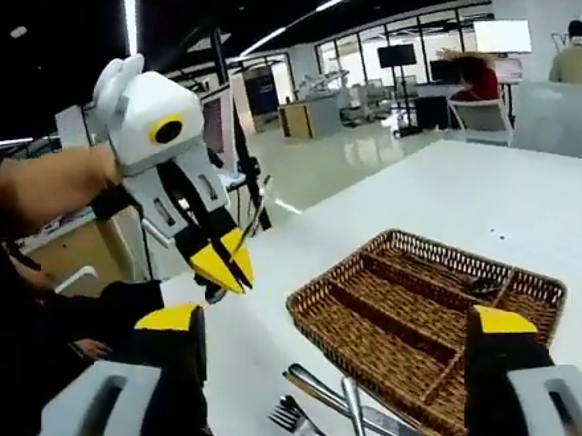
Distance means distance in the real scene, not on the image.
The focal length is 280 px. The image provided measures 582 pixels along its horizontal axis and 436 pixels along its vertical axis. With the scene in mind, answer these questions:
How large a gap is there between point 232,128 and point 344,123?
5.360m

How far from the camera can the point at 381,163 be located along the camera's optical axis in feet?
11.018

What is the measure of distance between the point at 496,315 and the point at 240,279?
20.1 centimetres

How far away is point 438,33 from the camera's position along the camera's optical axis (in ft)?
14.494

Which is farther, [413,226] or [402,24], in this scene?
[402,24]

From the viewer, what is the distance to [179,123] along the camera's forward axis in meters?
0.186

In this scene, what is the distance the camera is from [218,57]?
2.330ft

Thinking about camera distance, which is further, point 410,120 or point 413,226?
point 410,120

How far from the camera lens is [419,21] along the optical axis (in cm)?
450.4

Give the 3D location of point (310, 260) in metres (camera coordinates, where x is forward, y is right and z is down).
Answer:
(0.590, 0.040, 0.092)

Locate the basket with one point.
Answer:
[421, 323]

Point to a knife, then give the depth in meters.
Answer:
(374, 415), 0.261 meters

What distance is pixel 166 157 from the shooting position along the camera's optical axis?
0.717ft

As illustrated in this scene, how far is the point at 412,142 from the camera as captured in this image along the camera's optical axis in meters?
3.819

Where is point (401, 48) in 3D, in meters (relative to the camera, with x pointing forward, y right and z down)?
(3.571, 1.693, -2.690)

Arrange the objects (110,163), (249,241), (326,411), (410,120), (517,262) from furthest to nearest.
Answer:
(410,120) → (249,241) → (517,262) → (326,411) → (110,163)

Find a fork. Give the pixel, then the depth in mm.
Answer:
[303, 423], 277 mm

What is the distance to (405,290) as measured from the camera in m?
0.424

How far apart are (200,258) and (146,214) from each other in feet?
0.195

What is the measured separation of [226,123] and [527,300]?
0.778 metres
